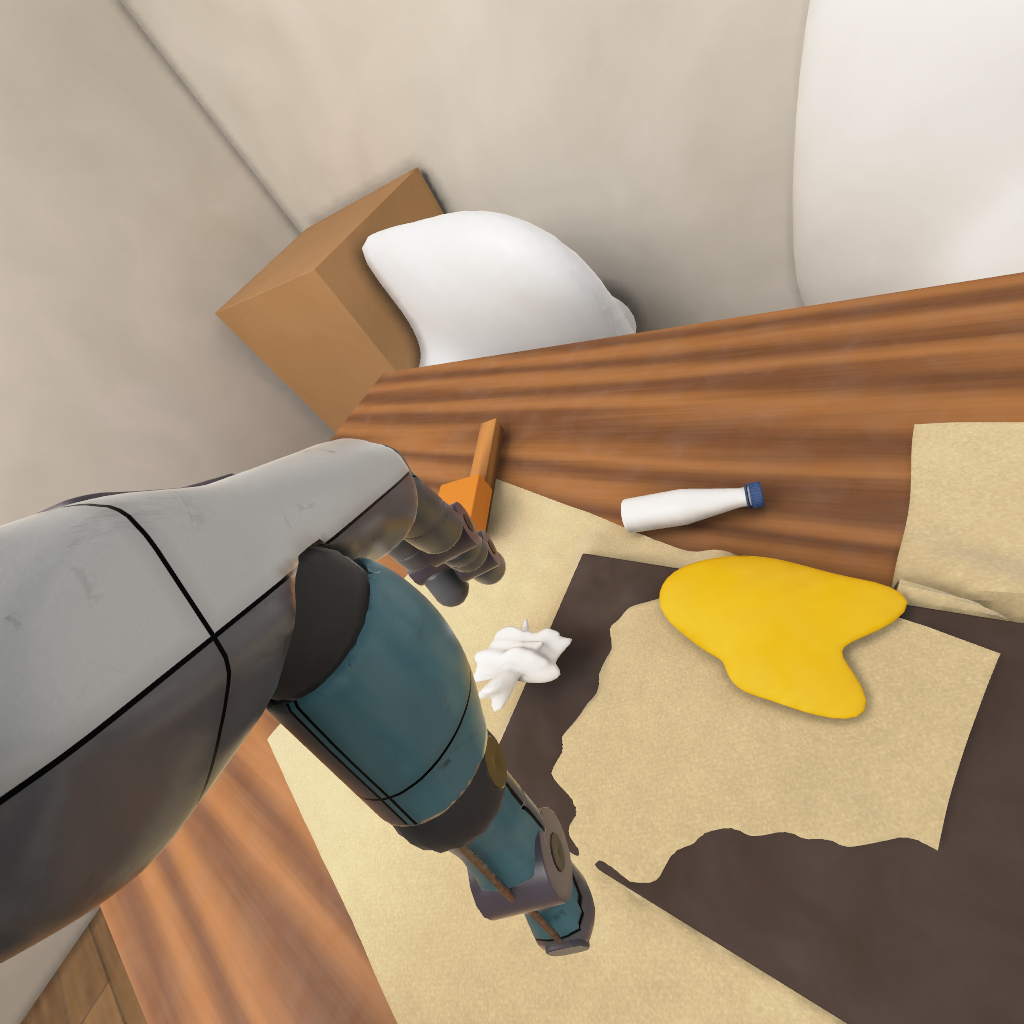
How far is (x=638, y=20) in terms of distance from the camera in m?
0.961

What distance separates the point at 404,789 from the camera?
101mm

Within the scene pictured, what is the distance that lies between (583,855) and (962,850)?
0.215m

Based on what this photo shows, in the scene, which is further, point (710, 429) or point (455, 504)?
point (710, 429)

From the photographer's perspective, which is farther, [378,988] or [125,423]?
[125,423]

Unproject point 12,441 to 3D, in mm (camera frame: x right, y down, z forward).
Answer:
(-1351, -191, 1314)

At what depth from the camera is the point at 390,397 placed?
3.381ft

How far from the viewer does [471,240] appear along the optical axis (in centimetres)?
92.4

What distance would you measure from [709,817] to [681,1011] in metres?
0.104

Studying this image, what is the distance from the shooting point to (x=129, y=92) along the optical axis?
1.440 meters

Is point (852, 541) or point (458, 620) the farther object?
point (458, 620)

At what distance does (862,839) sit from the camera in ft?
0.914

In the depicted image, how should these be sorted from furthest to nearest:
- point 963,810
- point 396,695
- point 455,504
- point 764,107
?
point 764,107 → point 963,810 → point 455,504 → point 396,695

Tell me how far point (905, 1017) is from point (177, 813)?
355mm

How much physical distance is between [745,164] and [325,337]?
1145mm

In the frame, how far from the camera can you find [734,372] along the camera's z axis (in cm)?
58.7

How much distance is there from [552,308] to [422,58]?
2.574 ft

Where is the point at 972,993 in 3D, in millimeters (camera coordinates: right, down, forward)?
(219, 229, 231)

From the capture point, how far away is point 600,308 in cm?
99.9

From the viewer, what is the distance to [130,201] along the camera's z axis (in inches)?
57.59

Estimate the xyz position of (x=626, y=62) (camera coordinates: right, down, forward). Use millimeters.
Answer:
(241, -946, 1022)

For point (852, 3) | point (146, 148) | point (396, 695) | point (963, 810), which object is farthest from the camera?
point (146, 148)

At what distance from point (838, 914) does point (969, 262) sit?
1.074 metres
